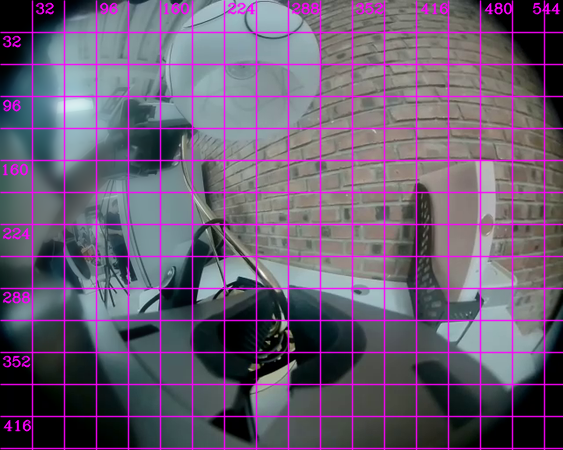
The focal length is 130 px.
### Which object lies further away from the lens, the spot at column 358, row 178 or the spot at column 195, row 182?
spot at column 195, row 182

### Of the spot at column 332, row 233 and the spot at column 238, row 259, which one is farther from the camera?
spot at column 238, row 259

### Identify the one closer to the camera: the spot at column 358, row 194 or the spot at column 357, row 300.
spot at column 357, row 300

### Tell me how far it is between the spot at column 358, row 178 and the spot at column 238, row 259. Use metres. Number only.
0.707

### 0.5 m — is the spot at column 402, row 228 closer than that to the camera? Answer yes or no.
yes

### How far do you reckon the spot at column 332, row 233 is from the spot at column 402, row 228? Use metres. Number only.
0.232

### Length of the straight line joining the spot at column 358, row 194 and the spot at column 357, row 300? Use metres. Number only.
0.318

